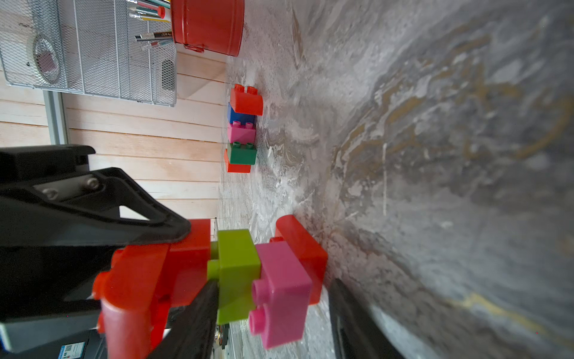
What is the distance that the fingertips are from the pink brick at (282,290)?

15 mm

